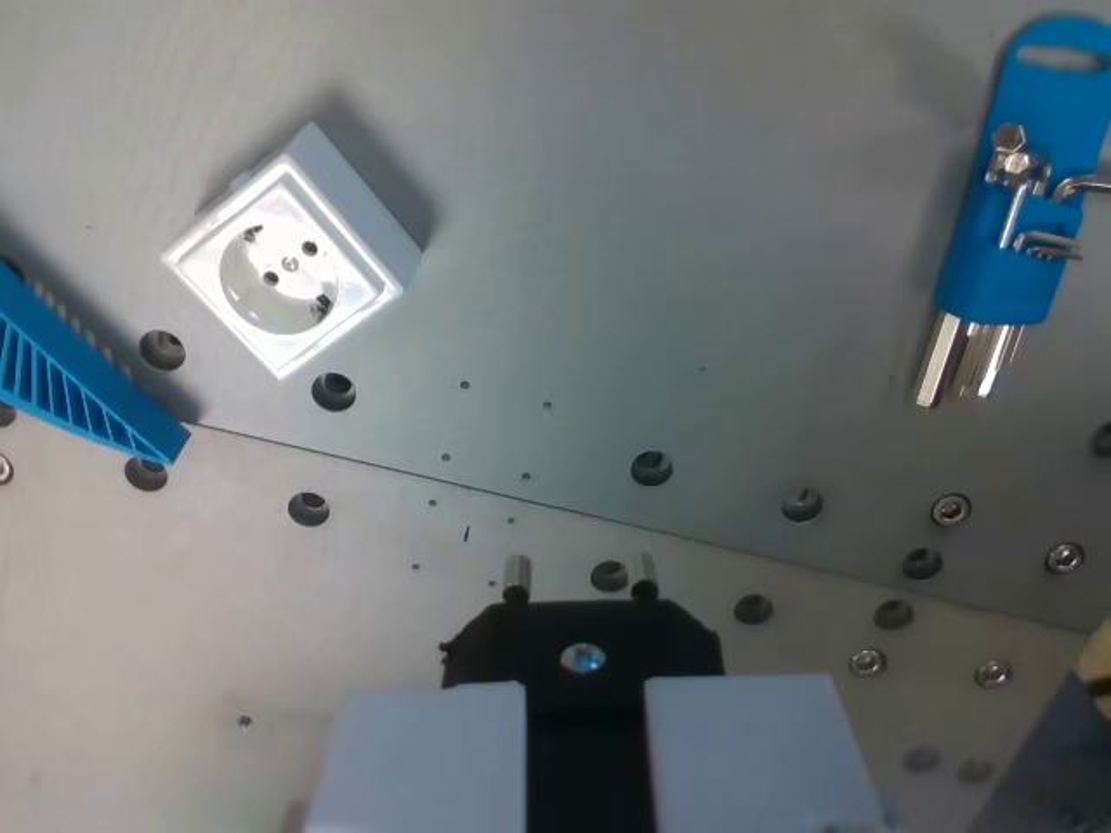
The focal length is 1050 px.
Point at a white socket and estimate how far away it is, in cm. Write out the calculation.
Pixel: (299, 255)
Endpoints: (220, 319), (371, 191)
Apparent size = sqrt((371 - 220)^2 + (319 - 191)^2) = 198 px
Actual size: about 7.3 cm
Depth = focal length * actual size / apparent size = 1050 * 7.3 / 198 = 38.7 cm
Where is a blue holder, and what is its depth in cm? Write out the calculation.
Pixel: (56, 377)
Endpoints: (37, 416), (96, 350)
Apparent size = sqrt((96 - 37)^2 + (416 - 350)^2) = 89 px
Actual size: about 3.4 cm
Depth = focal length * actual size / apparent size = 1050 * 3.4 / 89 = 40.1 cm
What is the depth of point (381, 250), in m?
0.378
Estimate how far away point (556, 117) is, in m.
0.393
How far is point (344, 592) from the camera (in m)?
0.496
